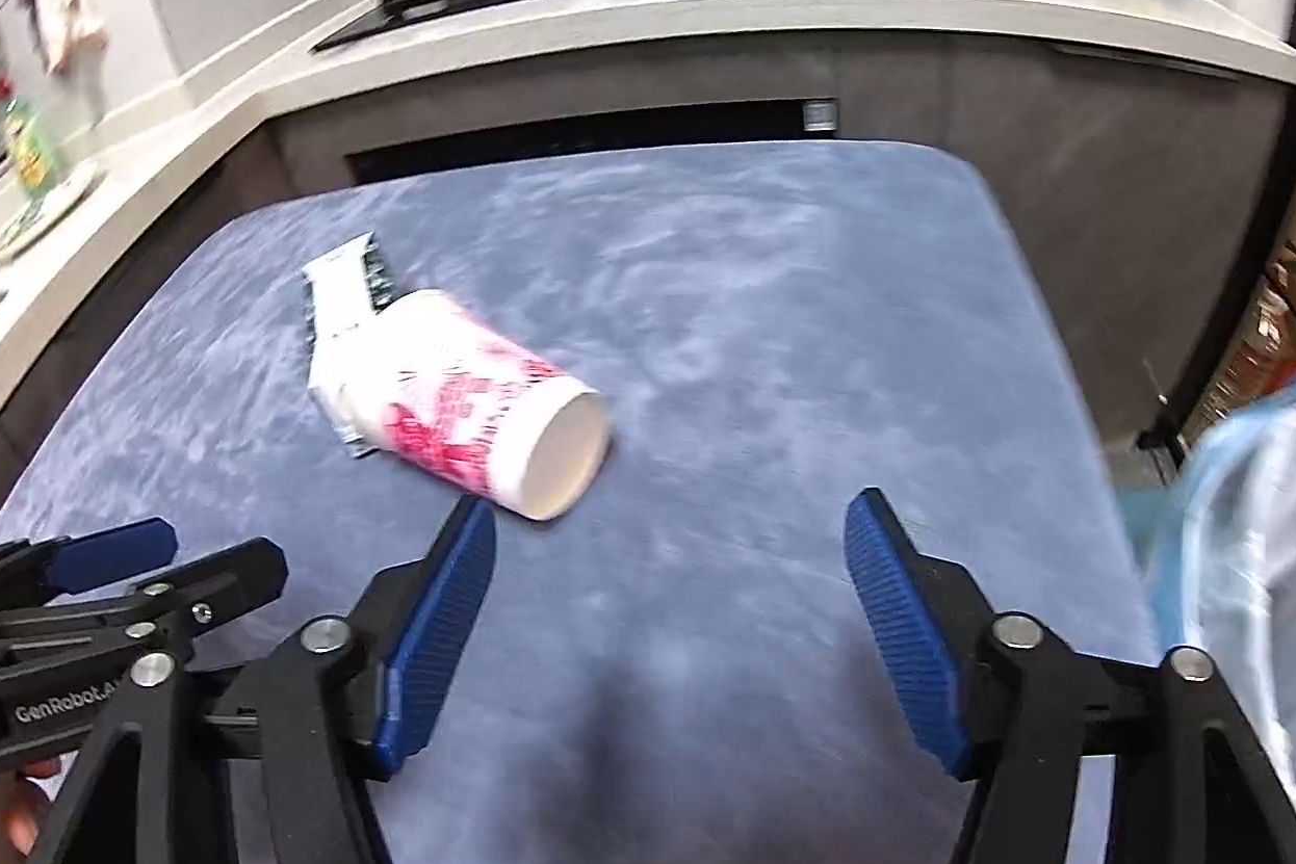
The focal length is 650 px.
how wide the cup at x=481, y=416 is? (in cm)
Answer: approx. 6 cm
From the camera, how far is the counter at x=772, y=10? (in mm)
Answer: approx. 560 mm
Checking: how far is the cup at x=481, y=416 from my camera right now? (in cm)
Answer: approx. 21 cm
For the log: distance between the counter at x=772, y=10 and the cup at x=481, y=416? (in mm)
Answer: approx. 517 mm
